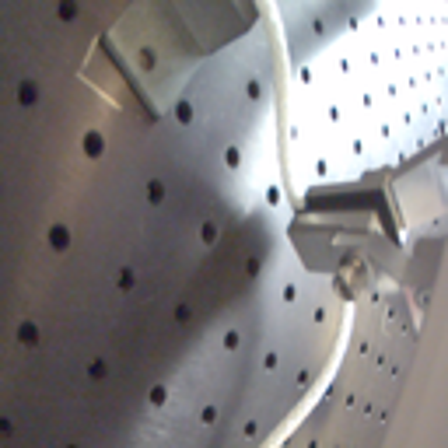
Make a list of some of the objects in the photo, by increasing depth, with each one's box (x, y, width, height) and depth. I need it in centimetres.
- white cable: [256, 0, 42, 206]; 11.2 cm
- gray metal bracket: [102, 0, 154, 119]; 11.8 cm

